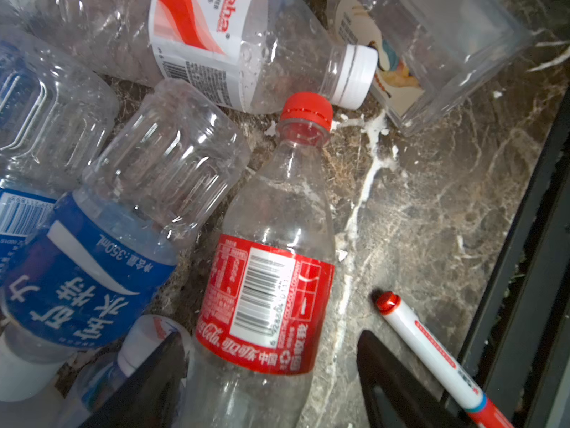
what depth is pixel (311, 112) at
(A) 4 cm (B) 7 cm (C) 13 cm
C
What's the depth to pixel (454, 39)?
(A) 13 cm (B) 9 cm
A
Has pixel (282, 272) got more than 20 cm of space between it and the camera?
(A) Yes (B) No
B
